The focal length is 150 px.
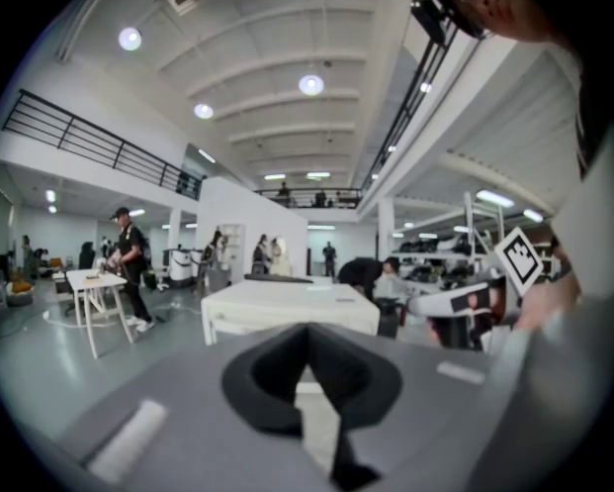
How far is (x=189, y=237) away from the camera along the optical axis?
5853 mm

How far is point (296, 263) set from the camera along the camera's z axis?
157.57 inches

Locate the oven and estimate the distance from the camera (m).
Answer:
(285, 307), 0.310 m

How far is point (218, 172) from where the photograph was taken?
6258 mm

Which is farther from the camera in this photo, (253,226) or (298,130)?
(298,130)

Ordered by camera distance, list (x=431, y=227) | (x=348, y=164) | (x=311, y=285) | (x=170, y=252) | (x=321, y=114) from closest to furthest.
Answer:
(x=311, y=285)
(x=431, y=227)
(x=170, y=252)
(x=321, y=114)
(x=348, y=164)

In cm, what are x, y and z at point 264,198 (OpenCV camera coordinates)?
(-126.1, -142.1, 423.1)

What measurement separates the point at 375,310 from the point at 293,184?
937.8 cm

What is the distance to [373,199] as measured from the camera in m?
3.575

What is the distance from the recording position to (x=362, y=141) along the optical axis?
446.2 cm

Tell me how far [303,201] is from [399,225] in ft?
13.072

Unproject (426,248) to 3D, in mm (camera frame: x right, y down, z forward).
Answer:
(1644, 33, 1733)

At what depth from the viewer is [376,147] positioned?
497.5 centimetres

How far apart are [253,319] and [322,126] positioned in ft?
22.386

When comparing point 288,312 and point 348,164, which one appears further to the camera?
point 348,164

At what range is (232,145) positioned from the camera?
229.66 inches

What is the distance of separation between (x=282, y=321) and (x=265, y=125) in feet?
23.432

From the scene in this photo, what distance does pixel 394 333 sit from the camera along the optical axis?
0.500 meters
